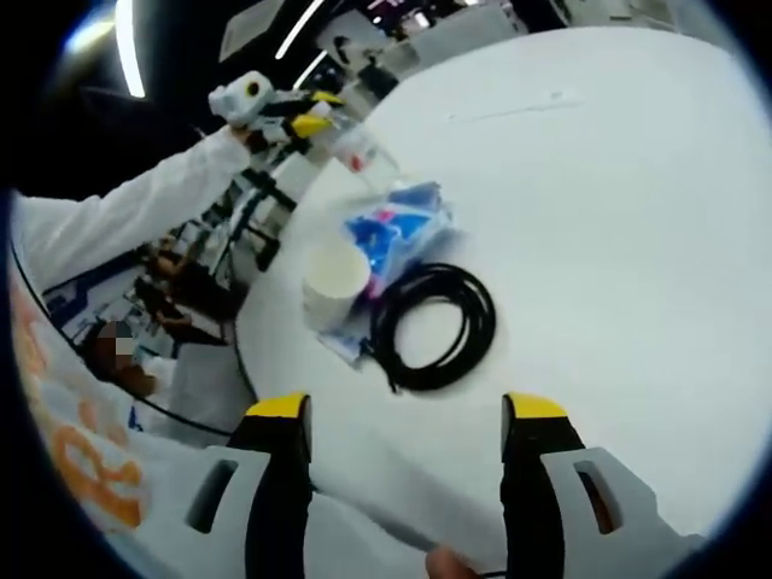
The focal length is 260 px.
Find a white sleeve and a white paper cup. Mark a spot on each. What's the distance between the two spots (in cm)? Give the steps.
White sleeve: at (208, 165), depth: about 30.3 cm
White paper cup: at (335, 278), depth: about 22.0 cm
Offset across the image: about 32.3 cm
Depth offset = 30.3 - 22.0 = 8.3 cm
Total distance = sqrt(offset across the image^2 + depth offset^2) = sqrt(32.3^2 + 8.3^2) = 33.3 cm
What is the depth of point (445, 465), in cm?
14.9
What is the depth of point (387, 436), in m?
0.191
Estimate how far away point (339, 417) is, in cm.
23.3
